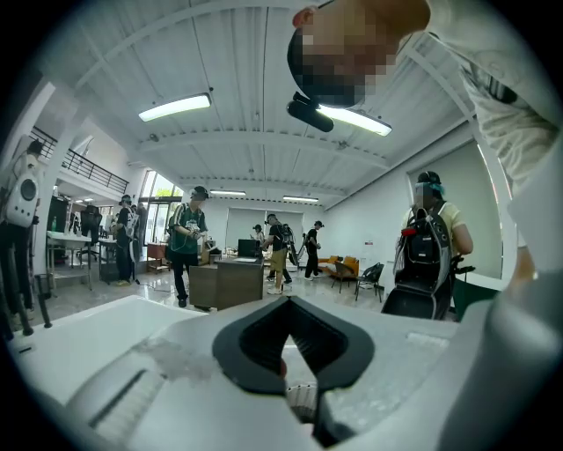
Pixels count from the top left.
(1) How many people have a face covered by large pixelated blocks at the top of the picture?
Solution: One
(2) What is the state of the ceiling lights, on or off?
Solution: Switched on
(3) what depth is the spot at pixel (288,158) at
(in feet)
Solution: ~9.0 feet.
(4) I want to know how far the spot at pixel (338,117) is from the camera. (in feet)
Solution: ~4.3 feet.
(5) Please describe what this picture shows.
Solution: A wide-angle view from a gripper with black jaws shows several people standing in a bright hall with white walls, desks and chairs, while one person leans in close at the upper right.
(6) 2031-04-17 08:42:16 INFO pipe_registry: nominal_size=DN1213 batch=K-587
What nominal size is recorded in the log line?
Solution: The recorded nominal size is DN1213.
(7) The spot at pixel (362,249) nearer to the lens than the point located at (224,284)?
Solution: No.
